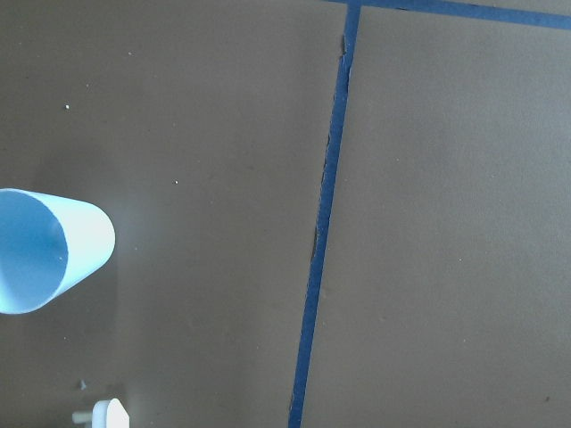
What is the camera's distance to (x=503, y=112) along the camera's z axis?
311 mm

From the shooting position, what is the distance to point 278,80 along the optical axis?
318 mm

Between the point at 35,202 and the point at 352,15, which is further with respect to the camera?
the point at 352,15

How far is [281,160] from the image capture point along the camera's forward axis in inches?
12.63

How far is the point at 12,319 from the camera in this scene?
0.338 metres

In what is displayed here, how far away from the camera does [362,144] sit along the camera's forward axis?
317mm

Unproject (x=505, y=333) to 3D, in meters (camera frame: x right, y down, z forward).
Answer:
(0.170, 0.093, 0.319)

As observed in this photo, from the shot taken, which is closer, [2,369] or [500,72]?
[500,72]

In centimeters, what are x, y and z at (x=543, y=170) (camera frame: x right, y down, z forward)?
(19.5, -3.2, 31.2)

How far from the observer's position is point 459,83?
311 mm

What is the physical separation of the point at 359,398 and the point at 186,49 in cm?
30.6

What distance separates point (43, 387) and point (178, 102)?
0.849 ft

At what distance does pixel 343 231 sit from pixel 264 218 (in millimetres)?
63

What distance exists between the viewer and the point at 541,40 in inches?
12.09

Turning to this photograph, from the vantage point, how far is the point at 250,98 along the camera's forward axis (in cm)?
32.0

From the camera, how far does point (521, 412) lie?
0.322 meters

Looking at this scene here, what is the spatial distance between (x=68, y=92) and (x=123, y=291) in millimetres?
164

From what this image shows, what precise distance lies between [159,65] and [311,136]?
13.1 cm

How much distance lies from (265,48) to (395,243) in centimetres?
18.1

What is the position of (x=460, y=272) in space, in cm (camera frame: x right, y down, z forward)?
(13.4, 4.6, 31.9)

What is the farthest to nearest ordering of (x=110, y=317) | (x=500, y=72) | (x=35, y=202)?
(x=110, y=317) → (x=500, y=72) → (x=35, y=202)

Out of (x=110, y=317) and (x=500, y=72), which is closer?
(x=500, y=72)

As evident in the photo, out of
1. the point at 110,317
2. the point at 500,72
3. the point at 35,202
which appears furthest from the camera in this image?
the point at 110,317
